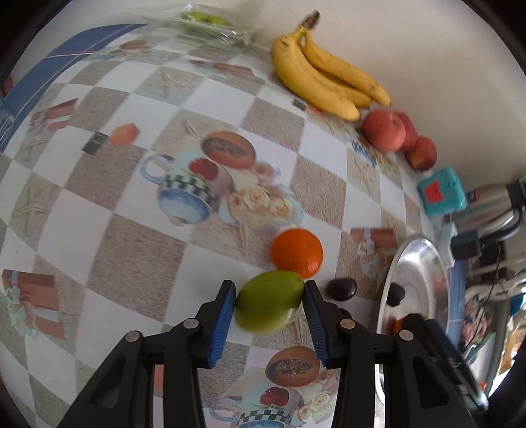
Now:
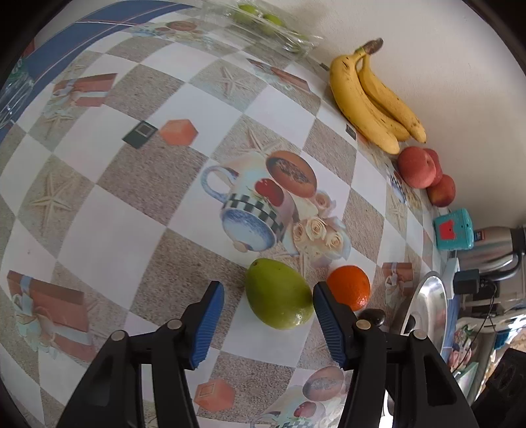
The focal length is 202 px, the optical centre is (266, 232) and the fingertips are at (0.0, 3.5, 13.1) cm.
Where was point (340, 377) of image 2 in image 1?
[315, 361]
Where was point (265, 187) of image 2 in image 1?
[199, 165]
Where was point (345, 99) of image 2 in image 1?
[288, 75]
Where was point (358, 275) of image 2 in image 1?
[303, 236]
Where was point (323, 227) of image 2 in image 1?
[266, 195]
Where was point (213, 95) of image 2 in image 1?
[153, 98]
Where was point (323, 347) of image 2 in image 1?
[285, 325]
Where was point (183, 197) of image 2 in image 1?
[126, 185]
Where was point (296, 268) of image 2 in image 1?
[236, 238]
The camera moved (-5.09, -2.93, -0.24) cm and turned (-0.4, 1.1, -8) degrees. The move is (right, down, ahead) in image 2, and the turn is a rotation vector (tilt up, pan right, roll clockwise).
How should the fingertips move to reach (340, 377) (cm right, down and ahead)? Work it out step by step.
Same point in image 1: (315, 361)
Lens distortion: too large to triangulate
Depth: about 15.6 cm
Right of the camera: about 7.5 cm
Down from the camera: about 14.7 cm
From the fingertips = (right, down, depth) - fingertips = (7.5, 14.7, 15.6) - (0.0, 3.5, 13.1) = (7.5, 11.2, 2.5) cm
Would the fingertips close on that exact spot? no
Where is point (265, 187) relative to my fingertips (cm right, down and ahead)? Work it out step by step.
Same point in image 1: (199, 165)
Lens distortion: too large to triangulate
Depth: about 15.9 cm
Right of the camera = (x - centre x) * depth / focal length = (265 - 266) * 15.9 / 202 = -0.1 cm
Down from the camera = (y - centre y) * depth / focal length = (187 - 232) * 15.9 / 202 = -3.5 cm
From the fingertips = (right, down, depth) - fingertips = (-0.1, -3.5, 15.9) - (0.0, 3.5, 13.1) = (-0.1, -7.0, 2.8) cm
Would the fingertips close on that exact spot? no
